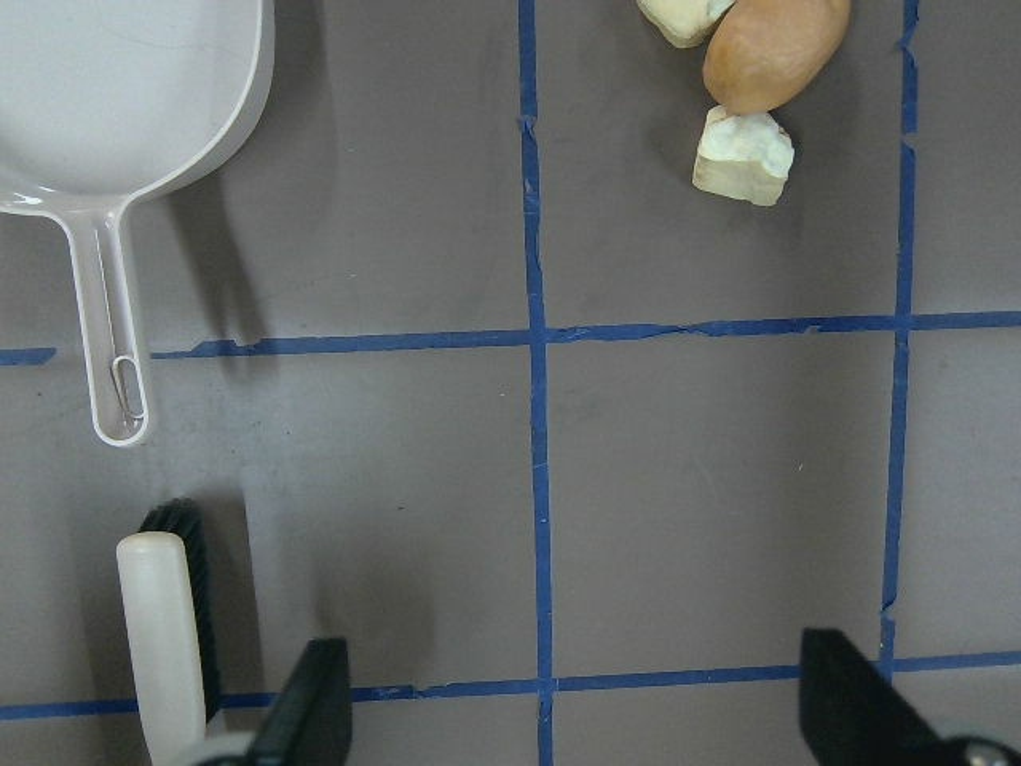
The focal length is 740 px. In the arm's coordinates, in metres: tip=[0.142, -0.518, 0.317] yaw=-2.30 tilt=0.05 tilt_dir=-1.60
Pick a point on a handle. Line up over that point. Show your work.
Handle: at (101, 259)
Spot straight below the gripper: (515, 432)
Offset right in the image ≈ -0.221 m
Offset up in the image ≈ 0.109 m
Image right, in the arm's axes = (cos(yaw), sin(yaw)) = (cos(-2.30), sin(-2.30)) = (-0.666, -0.746)
Image up, in the arm's axes = (-sin(yaw), cos(yaw)) = (0.746, -0.666)
Move = offset right × image right + offset up × image up = -0.221 × (-0.666, -0.746) + 0.109 × (0.746, -0.666) = (0.229, 0.092) m
Goal = tip + move = (0.142, -0.518) + (0.229, 0.092) = (0.371, -0.426) m
Length of the move = √(0.229² + 0.092²) = 0.247 m
Lined up before moving (within 0.02 m)? 0.247 ≥ 0.02, so no
